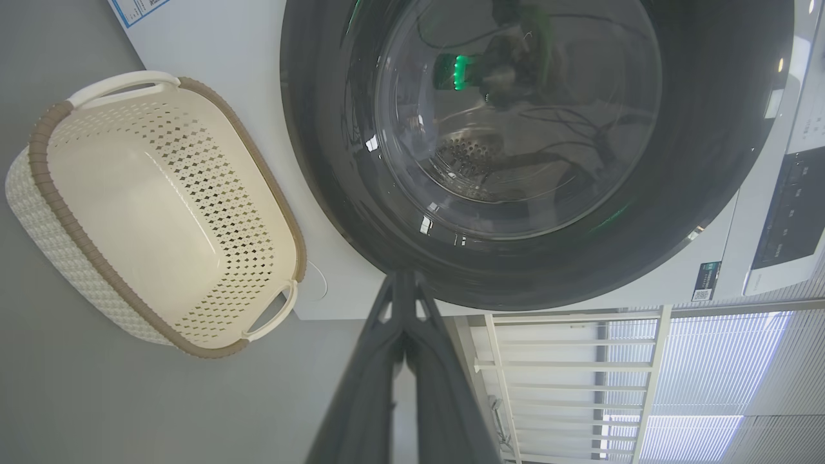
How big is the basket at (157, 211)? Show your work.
True size ≈ 28.4 cm
Edges: (76, 93), (248, 343)
Size in the image = √((248 - 76)² + (343 - 93)²) = 303 px
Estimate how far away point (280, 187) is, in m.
0.45
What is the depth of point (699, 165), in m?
0.29
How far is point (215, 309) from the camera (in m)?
0.42
